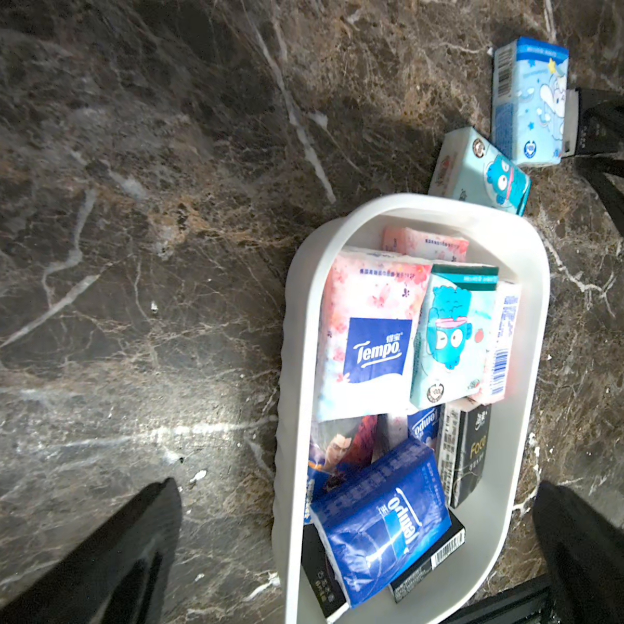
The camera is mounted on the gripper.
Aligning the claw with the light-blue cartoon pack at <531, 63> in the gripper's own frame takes 11.0 centimeters right and 11.5 centimeters up.
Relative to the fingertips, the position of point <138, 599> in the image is lower.
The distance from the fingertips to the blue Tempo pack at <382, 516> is 10.6 centimeters.
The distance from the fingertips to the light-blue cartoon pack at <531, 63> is 26.3 centimeters.
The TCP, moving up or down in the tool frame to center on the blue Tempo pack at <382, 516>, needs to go 9.0 centimeters down.
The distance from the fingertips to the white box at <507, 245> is 16.8 centimeters.
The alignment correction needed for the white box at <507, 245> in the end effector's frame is 8.7 centimeters right and 2.1 centimeters up.
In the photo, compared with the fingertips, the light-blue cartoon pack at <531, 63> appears higher.
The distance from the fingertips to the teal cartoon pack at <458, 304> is 11.1 centimeters.
